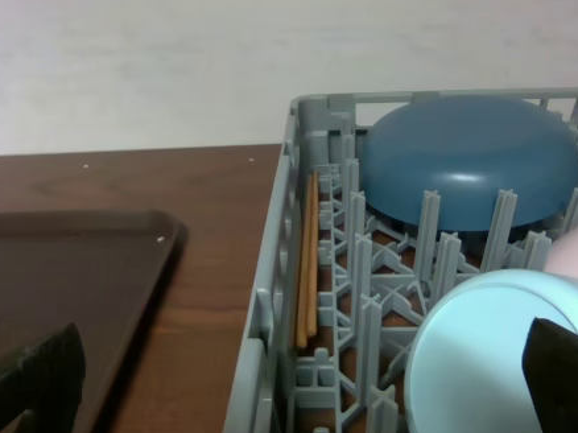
Q1. I'd like the distance from the camera to the brown serving tray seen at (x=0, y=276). Use mm. A rough figure will do. Format: JSON
A1. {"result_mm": 380}

Q2. Is the brown serving tray positioned to the left or right of the gripper in this frame? Format: JSON
A2. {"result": "left"}

